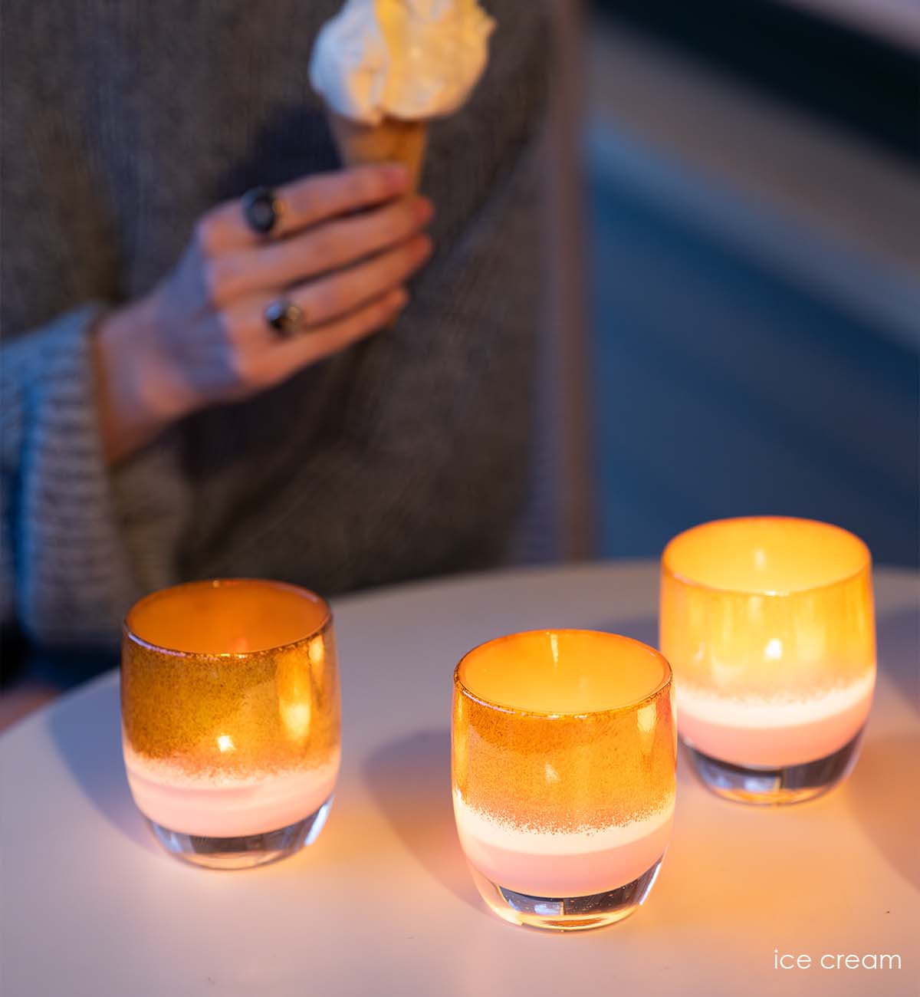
<question>Between the glass votive candle holder at (562, 774) and the knit cuff at (64, 491), which is at greater depth?
A: the knit cuff B: the glass votive candle holder</question>
<answer>A: the knit cuff</answer>
<question>What is the true 3D distance from the knit cuff at (64, 491) to the spot at pixel (395, 468)?
A: 199 millimetres B: 113 millimetres</question>
<answer>A: 199 millimetres</answer>
<question>How much further away from here is the ice cream cone at (382, 143) than the glass rim at (565, 715)?
A: 118 millimetres B: 256 millimetres</question>
<answer>B: 256 millimetres</answer>
